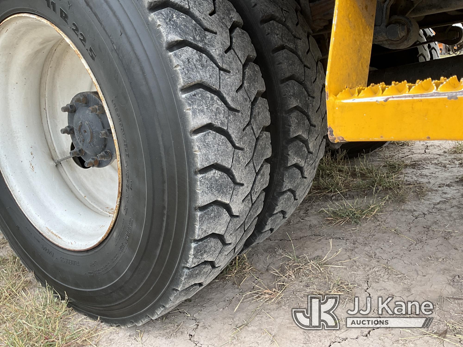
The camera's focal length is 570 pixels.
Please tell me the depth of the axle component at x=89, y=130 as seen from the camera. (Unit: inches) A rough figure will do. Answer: 58 in
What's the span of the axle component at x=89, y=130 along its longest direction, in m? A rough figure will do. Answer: 0.20 m
